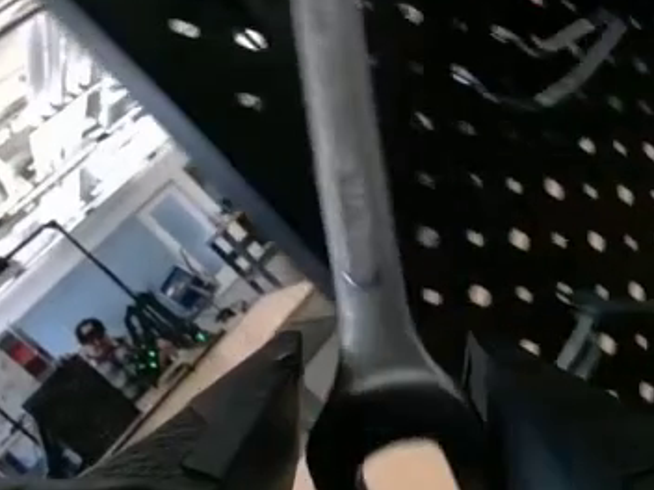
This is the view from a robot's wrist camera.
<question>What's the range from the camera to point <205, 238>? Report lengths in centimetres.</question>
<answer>Maybe 375.6 centimetres.</answer>
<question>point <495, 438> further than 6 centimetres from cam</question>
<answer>Yes</answer>
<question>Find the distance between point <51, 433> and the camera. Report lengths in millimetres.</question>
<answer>2753 millimetres, roughly.</answer>
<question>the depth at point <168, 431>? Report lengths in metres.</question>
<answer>I'd say 0.068 metres.</answer>
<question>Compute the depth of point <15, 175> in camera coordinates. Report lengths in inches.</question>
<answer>Point <15, 175> sits about 158.0 inches away.</answer>
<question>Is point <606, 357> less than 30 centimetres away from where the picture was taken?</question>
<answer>Yes</answer>
